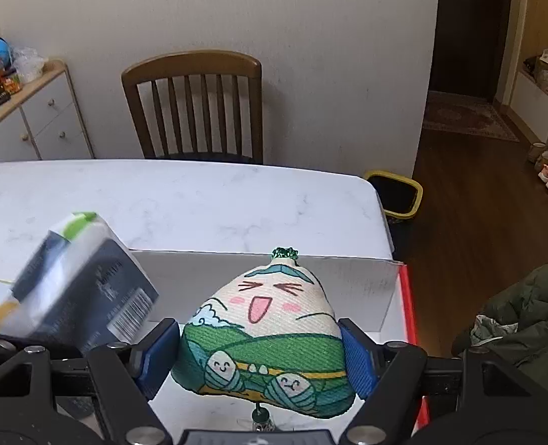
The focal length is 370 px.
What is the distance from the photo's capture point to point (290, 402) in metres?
0.116

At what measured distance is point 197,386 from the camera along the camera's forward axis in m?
0.129

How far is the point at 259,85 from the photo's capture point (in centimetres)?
104.6

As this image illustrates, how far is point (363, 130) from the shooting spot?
127.1cm

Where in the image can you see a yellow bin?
(396, 198)

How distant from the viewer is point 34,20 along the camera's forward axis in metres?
1.022

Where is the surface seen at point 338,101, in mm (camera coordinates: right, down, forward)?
(218, -408, 1207)

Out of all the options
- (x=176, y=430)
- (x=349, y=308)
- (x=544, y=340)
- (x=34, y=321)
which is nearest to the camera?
(x=34, y=321)

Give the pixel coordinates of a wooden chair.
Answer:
(195,108)

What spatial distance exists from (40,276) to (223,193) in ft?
1.342

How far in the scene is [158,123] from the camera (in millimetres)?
1179

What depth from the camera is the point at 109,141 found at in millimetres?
1380

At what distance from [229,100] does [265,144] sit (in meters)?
0.249

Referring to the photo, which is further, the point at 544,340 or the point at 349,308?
the point at 544,340

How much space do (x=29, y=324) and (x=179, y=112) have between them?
1152 millimetres

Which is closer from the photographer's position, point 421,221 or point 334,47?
point 334,47

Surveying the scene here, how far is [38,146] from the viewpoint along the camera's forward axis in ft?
3.463

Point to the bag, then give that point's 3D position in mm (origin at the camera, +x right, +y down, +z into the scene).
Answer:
[85,298], at (-91, 36, 163)

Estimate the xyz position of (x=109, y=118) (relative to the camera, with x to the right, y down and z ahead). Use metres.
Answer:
(-0.624, -0.404, 1.307)

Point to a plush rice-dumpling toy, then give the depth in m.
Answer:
(268, 328), 0.123 m

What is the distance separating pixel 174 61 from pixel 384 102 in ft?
2.271
